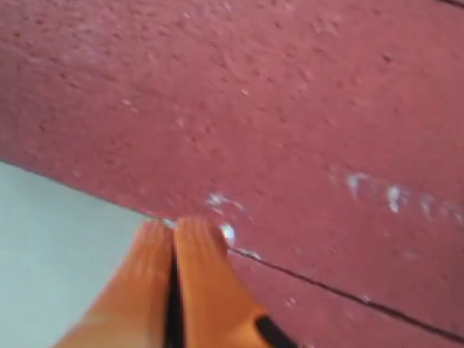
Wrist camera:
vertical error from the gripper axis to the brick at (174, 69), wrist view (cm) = 0.7 up
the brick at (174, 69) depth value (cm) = 23.0
